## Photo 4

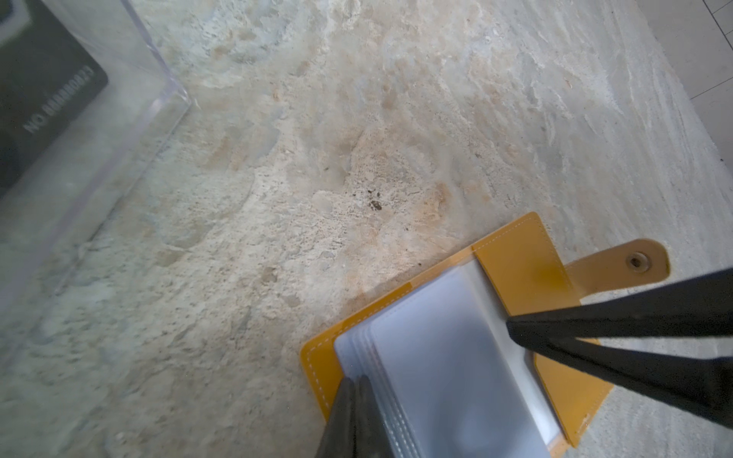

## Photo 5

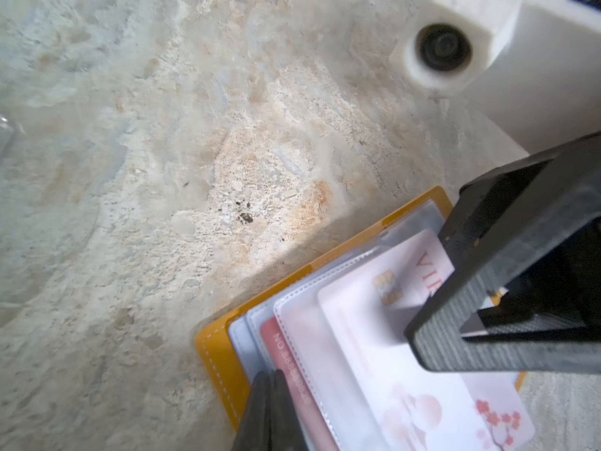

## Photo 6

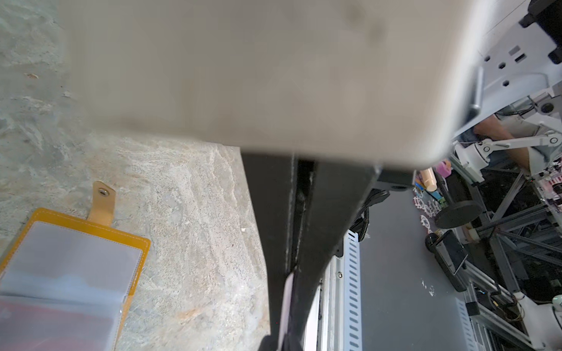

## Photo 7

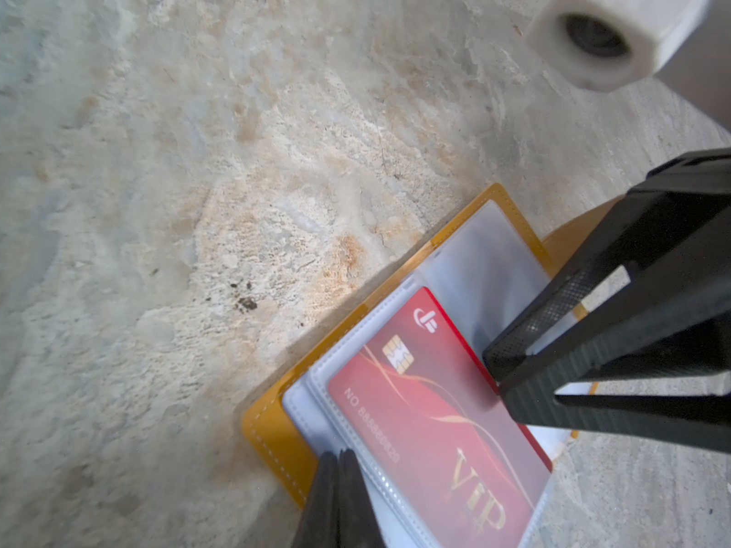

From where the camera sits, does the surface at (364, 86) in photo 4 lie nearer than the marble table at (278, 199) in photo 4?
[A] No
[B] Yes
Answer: A
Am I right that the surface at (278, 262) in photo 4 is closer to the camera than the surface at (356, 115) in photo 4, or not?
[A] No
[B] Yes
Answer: B
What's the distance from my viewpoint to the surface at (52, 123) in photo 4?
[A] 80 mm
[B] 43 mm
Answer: A
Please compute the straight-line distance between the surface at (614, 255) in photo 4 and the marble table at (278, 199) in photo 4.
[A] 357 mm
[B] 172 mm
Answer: B
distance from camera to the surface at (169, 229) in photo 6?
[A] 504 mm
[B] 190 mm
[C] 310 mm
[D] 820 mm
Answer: C
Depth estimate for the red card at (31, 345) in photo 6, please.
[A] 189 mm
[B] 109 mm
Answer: A
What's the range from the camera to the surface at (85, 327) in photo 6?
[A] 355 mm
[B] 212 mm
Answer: B
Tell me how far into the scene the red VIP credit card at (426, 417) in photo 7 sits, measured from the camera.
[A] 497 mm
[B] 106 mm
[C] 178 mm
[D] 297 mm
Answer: B
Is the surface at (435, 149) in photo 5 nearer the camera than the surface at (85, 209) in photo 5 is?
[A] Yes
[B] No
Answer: B
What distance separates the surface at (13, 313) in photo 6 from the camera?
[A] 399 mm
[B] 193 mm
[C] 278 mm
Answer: B
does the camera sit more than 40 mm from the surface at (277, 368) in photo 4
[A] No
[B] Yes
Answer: B
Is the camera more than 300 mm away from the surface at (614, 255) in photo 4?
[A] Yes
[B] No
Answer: B
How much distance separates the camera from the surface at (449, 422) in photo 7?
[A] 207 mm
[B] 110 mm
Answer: B
